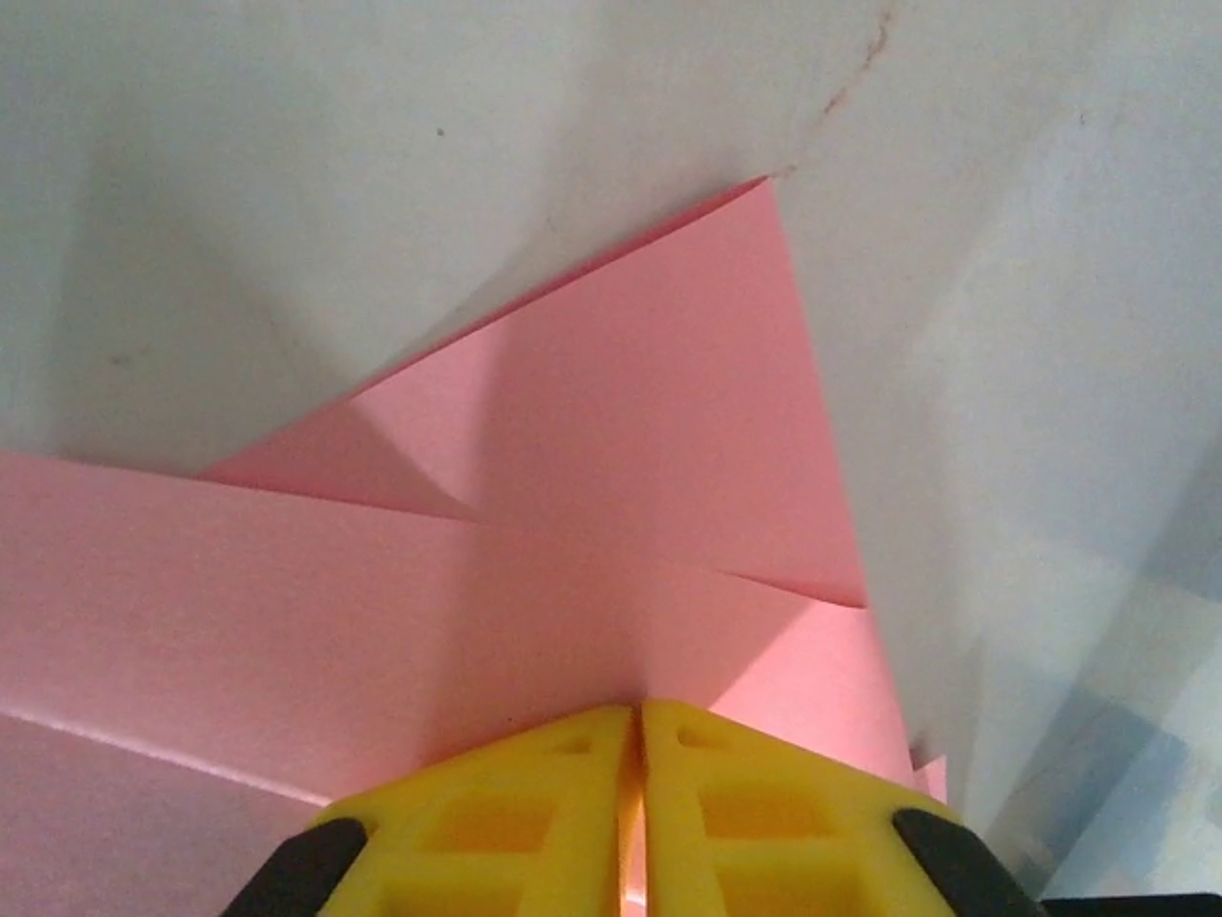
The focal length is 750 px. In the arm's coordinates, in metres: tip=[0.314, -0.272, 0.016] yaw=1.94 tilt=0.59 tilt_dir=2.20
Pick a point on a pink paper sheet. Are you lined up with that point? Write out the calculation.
Pink paper sheet: pixel (308, 644)
Spot straight below the gripper: (624, 737)
Error right in the picture ~ -0.034 m
Error up in the picture ~ 0.025 m
Picture right, in the arm's axes = (cos(yaw), sin(yaw)) = (cos(1.94), sin(1.94)) = (-0.361, 0.933)
Picture up, in the arm's axes = (-sin(yaw), cos(yaw)) = (-0.933, -0.361)
Move = error right * picture right + error up * picture up = -0.034 * (-0.361, 0.933) + 0.025 * (-0.933, -0.361) = (-0.011, -0.041) m
Goal = tip + move = (0.314, -0.272) + (-0.011, -0.041) = (0.303, -0.313) m
Distance to move = sqrt((-0.011)**2 + (-0.041)**2) = 0.042 m
Lined up (within 0.02 m)? 0.042 >= 0.02, so no
